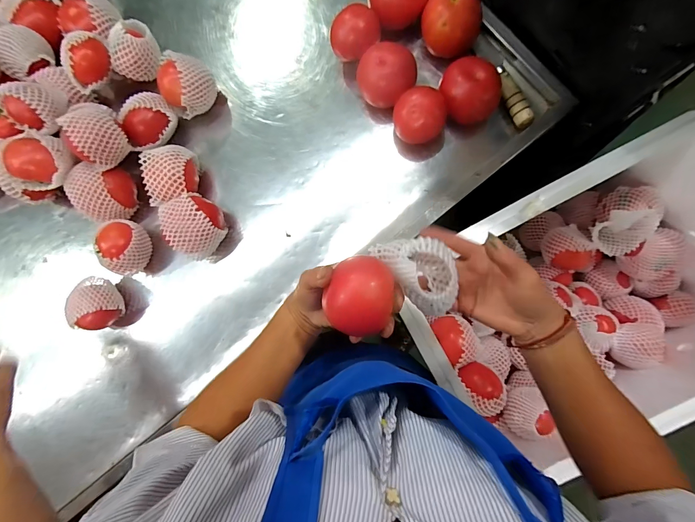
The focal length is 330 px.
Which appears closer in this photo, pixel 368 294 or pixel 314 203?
pixel 368 294

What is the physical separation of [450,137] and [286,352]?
40.8cm

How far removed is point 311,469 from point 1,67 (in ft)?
2.500

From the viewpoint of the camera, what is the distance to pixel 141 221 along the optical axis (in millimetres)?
586

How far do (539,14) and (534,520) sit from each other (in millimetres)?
578

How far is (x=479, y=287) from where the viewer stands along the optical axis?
335mm

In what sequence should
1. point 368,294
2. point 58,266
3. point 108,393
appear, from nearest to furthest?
point 368,294 → point 108,393 → point 58,266

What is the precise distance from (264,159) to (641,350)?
68.3 centimetres

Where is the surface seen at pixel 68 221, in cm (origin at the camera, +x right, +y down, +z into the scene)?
(-51.8, -7.2, 61.3)

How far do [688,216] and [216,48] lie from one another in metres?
0.840

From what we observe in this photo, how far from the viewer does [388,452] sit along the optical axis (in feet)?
0.673

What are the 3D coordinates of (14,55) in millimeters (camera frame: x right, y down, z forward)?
(-523, -322, 522)

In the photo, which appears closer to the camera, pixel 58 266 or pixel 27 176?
pixel 27 176

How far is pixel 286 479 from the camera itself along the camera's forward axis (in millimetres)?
193

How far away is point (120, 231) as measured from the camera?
513mm

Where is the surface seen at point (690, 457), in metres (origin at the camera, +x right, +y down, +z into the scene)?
(1.131, 0.647, 1.105)

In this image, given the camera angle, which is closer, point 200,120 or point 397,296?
point 397,296

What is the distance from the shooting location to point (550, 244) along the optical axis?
599mm

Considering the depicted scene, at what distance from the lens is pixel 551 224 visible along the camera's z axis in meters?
0.636

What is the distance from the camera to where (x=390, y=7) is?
50.0cm

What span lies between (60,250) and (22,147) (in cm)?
18.8

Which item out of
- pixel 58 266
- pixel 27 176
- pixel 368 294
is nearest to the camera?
pixel 368 294

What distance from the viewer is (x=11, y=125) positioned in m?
0.514
